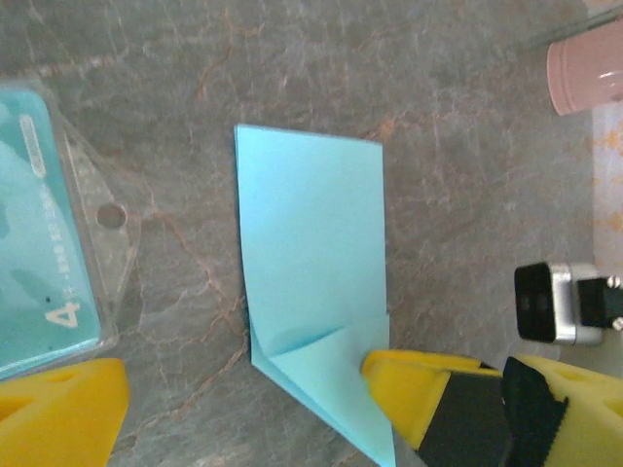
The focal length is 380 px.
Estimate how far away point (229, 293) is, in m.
0.160
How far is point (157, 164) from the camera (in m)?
0.141
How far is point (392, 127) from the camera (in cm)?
24.3
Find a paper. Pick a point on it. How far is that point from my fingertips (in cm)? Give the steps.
Where the fingertips would meet: at (311, 376), depth ≈ 9.4 cm
Paper: at (310, 189), depth ≈ 18.9 cm
Forward = object depth - fingertip depth = 18.9 - 9.4 = 9.5 cm
Right of the fingertips ≈ 0.0 cm
Down from the fingertips ≈ -5.7 cm
Straight-line distance = √(forward² + right² + down²) = √(9.5² + 0.0² + (-5.7)²) = 11.1 cm
